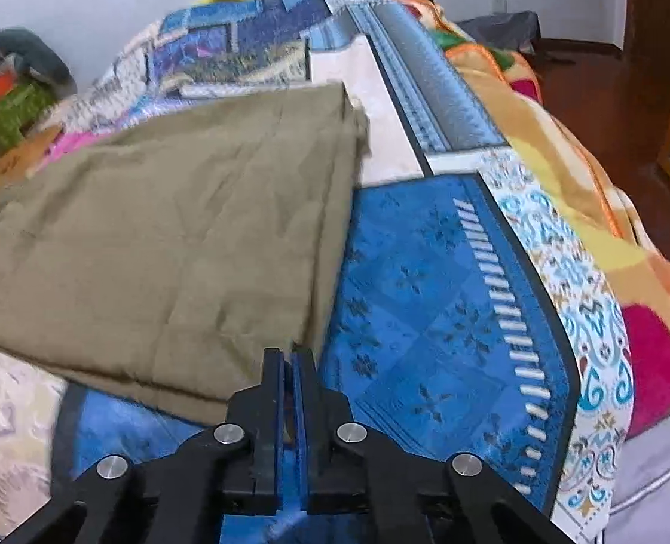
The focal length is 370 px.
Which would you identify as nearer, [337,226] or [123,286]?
[123,286]

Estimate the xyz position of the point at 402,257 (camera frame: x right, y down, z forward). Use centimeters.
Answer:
(4.1, -0.9, 22.1)

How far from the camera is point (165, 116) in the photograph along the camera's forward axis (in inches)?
12.83

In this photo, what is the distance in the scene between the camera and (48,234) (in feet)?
0.64

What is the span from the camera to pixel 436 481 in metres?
0.07

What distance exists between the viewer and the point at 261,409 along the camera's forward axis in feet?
0.28

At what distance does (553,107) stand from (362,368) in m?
1.52

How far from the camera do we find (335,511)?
64 mm

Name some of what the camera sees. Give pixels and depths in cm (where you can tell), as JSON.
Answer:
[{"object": "pants", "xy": [174, 246], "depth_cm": 18.8}, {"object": "orange blanket", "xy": [652, 264]}]

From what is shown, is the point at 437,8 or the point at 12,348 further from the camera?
the point at 437,8

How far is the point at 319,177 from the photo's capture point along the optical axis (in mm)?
247

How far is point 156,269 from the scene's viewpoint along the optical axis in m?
0.18

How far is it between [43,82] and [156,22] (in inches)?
44.47

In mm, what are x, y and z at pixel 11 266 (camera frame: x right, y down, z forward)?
(-214, -4, 175)

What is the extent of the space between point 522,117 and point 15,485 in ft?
1.51

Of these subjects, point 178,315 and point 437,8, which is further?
point 437,8

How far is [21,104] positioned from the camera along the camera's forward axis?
1076 millimetres

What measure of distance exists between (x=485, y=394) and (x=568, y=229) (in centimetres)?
12.8
